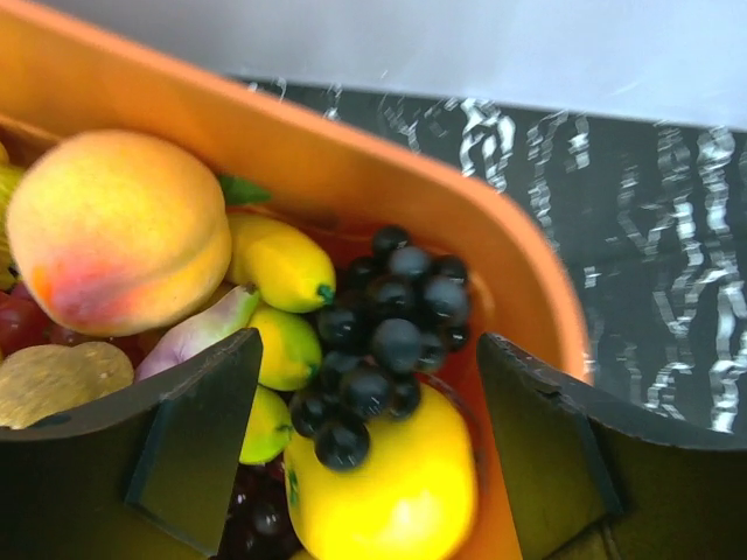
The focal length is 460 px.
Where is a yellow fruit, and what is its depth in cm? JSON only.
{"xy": [385, 490], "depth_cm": 15.4}
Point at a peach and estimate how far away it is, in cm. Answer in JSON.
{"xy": [117, 228], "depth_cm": 15.0}
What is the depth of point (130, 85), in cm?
14.7
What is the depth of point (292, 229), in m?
0.194
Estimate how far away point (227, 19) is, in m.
0.254
